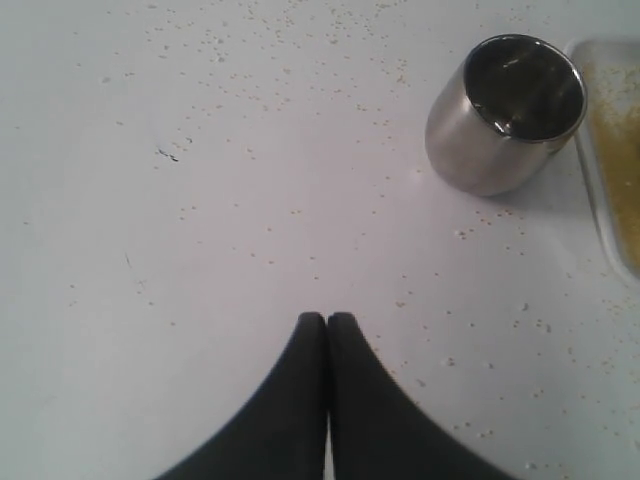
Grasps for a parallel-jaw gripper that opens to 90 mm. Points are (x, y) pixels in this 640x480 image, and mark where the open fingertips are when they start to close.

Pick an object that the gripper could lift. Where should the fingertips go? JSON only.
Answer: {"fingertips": [[435, 74], [570, 165]]}

